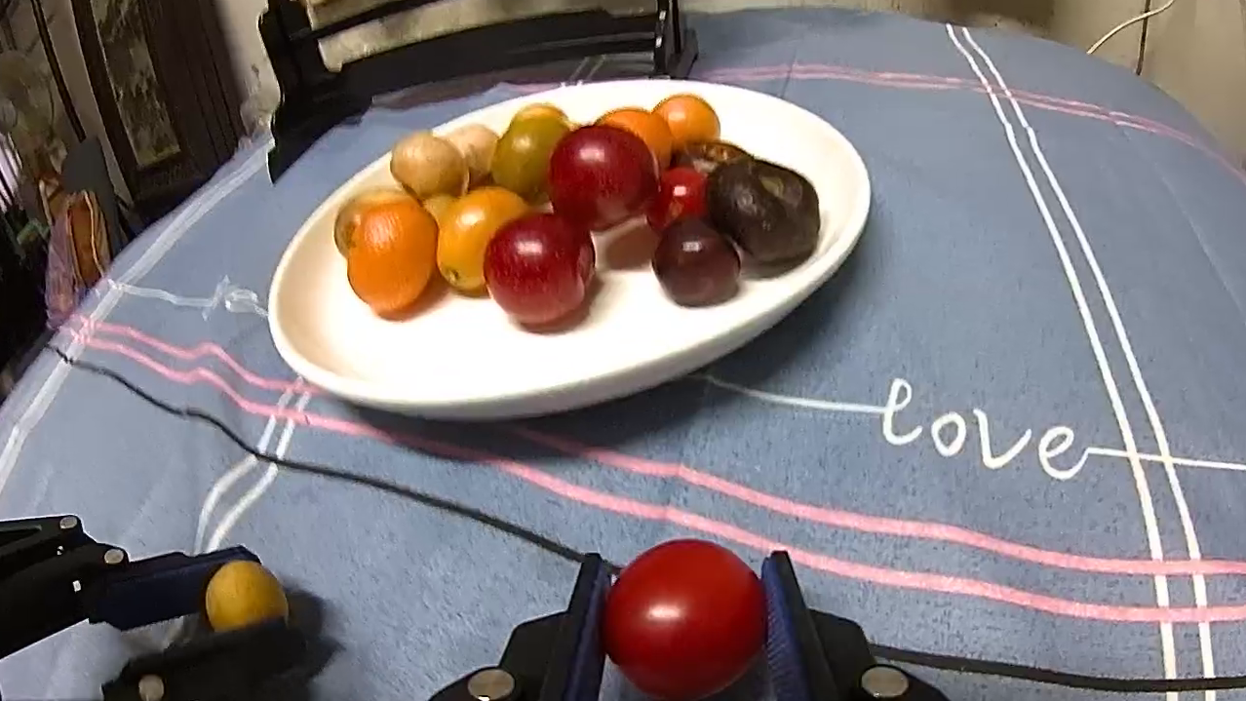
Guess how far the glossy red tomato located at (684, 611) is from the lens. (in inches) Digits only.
4.1
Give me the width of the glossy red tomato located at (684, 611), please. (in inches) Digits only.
1.2
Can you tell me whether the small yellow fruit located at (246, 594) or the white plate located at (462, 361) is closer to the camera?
small yellow fruit
